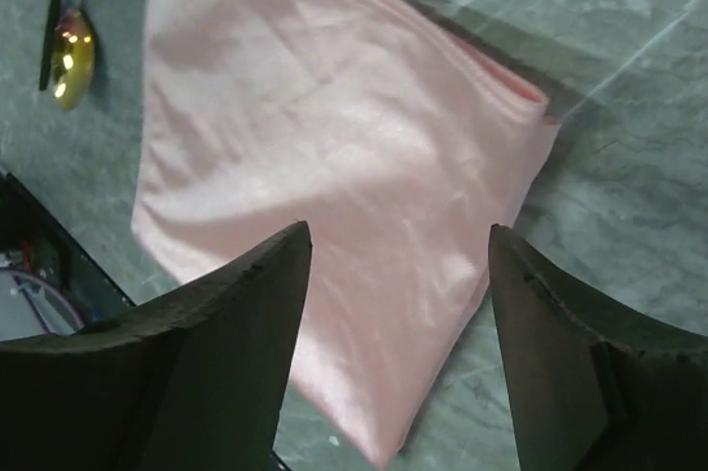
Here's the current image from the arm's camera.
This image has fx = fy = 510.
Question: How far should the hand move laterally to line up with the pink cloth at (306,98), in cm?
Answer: left: 5.0 cm

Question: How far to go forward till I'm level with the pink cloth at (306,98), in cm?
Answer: 10.8 cm

